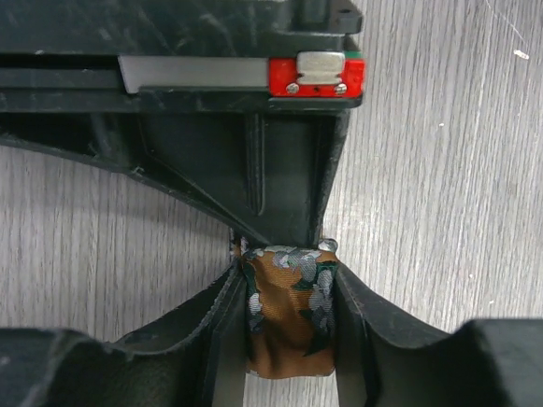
Question: Give the distance from the end effector fingertips to the fabric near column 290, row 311.
Answer: ~25 millimetres

